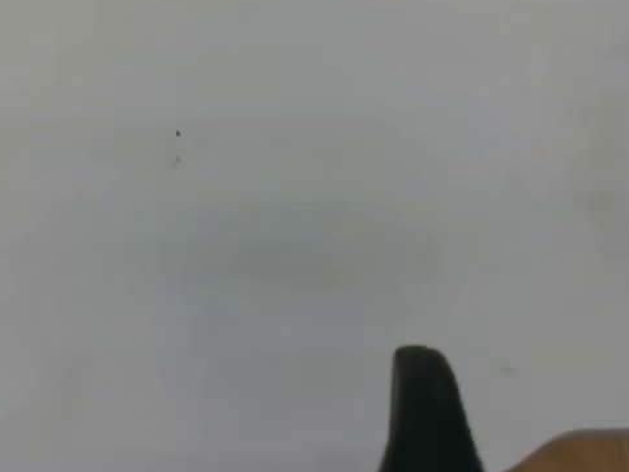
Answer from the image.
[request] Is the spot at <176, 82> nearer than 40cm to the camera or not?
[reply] Nope
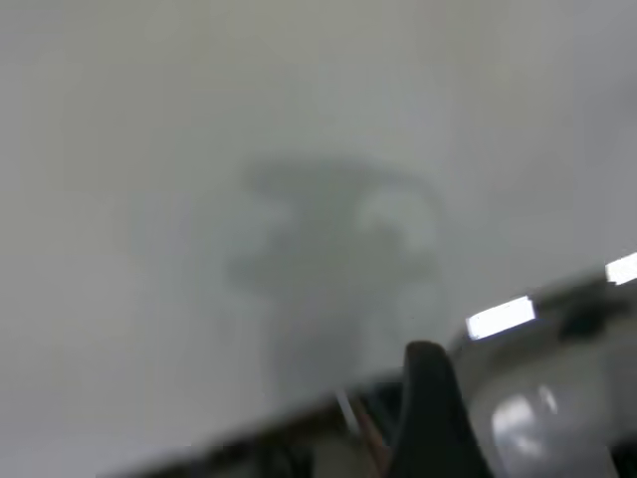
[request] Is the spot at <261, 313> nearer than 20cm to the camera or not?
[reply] Nope
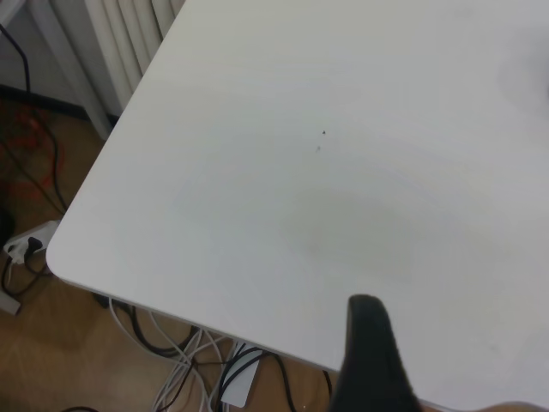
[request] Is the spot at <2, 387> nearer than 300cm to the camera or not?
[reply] Yep
